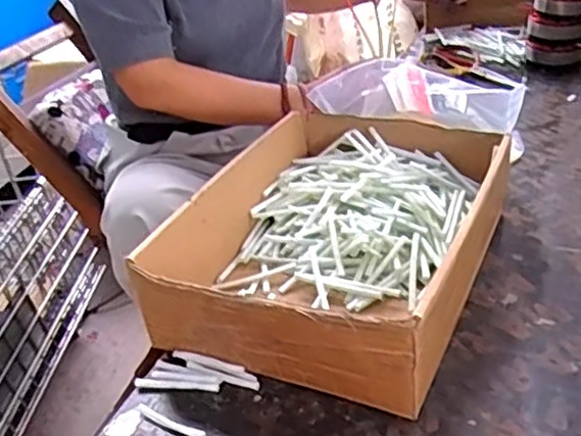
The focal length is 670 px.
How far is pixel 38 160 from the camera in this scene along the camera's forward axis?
1.190 meters

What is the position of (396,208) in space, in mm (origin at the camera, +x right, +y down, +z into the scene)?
(102, -9, 639)

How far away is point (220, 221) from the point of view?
621 millimetres

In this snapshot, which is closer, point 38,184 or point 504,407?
point 504,407

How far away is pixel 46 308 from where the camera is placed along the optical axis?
52.04 inches

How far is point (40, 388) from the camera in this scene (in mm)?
1203

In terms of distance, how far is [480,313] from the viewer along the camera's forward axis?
22.25 inches

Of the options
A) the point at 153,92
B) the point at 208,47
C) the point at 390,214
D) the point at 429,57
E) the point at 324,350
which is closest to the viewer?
the point at 324,350

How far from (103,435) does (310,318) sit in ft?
0.590

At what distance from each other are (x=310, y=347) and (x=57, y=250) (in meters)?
0.972

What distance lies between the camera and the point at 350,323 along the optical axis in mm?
441

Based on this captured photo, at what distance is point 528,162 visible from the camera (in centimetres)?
77.8

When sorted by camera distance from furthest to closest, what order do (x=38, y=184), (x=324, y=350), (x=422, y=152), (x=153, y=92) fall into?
(x=38, y=184) → (x=153, y=92) → (x=422, y=152) → (x=324, y=350)

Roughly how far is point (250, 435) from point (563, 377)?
23.7cm

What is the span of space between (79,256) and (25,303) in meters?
0.239

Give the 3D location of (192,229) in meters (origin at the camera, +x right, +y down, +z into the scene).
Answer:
(-0.086, 0.010, 0.589)

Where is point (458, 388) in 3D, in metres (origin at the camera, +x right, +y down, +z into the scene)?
(0.126, 0.128, 0.496)

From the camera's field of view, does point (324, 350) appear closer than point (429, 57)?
Yes

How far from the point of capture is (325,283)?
0.590m

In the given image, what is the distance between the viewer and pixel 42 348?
4.012ft

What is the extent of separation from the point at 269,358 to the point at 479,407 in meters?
0.158

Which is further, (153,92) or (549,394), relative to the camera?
(153,92)

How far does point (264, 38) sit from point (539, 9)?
1.369ft
